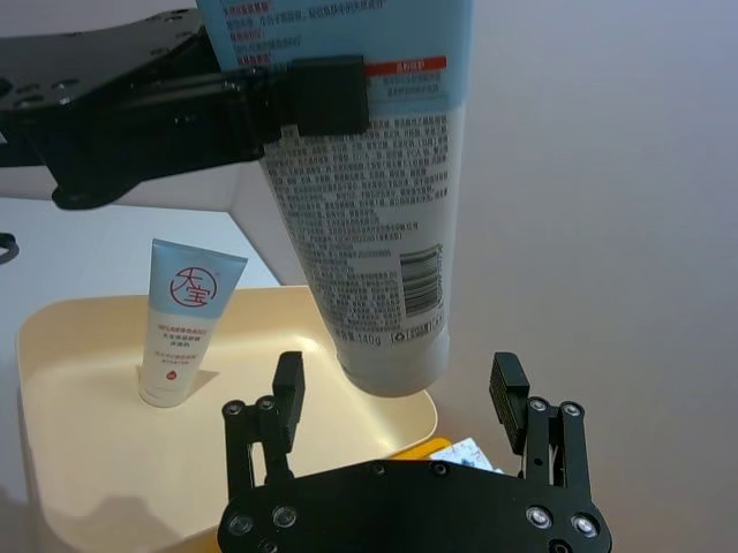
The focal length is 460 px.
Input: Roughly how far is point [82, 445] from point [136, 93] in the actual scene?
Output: Just about 0.391 meters.
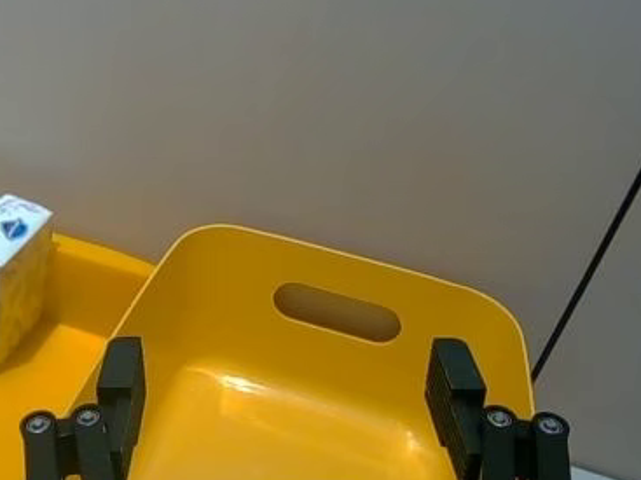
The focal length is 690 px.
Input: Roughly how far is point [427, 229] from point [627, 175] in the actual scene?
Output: Just about 0.104 meters.
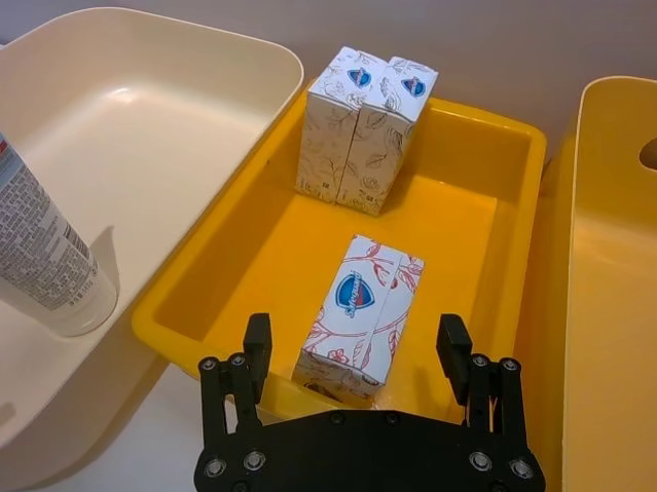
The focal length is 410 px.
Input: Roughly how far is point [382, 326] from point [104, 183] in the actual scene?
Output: Just about 0.295 meters.
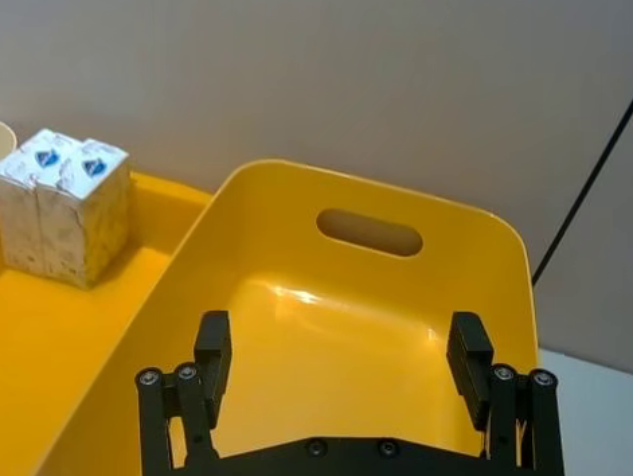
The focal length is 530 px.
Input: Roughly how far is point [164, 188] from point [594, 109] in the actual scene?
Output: Just about 0.302 meters.
